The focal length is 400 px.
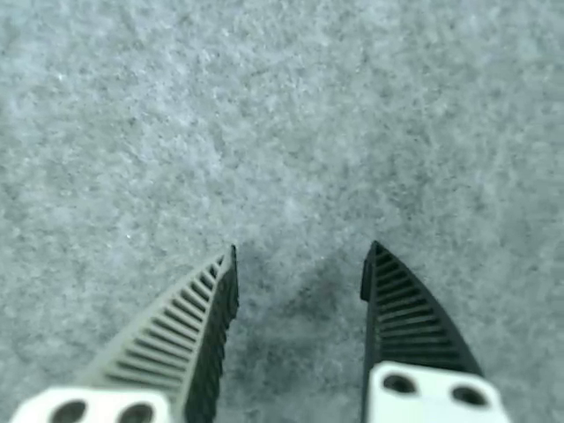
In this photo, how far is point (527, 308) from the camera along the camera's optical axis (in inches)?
4.81

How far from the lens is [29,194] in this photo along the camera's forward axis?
97 millimetres

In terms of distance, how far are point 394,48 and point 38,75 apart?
0.276 ft

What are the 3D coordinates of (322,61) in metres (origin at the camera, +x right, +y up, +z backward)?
(0.012, 0.036, -0.099)

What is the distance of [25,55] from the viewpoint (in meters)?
0.089

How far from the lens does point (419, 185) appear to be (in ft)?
0.357

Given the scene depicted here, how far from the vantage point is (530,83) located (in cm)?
10.6

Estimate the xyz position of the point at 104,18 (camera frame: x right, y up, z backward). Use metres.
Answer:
(-0.038, 0.043, -0.090)

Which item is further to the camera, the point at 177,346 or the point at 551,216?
the point at 551,216

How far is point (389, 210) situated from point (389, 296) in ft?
0.085

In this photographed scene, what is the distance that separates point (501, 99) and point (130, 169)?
97 millimetres

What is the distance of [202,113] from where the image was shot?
97 mm

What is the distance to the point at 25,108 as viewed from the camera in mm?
92

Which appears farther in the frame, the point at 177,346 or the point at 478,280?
the point at 478,280

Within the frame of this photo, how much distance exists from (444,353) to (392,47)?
72 millimetres

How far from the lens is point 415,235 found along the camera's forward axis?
0.112m

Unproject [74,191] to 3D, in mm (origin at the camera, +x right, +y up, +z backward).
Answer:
(-48, 4, -98)

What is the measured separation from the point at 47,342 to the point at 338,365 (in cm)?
8.1

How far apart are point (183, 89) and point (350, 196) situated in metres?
0.050

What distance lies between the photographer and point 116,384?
7.3 cm
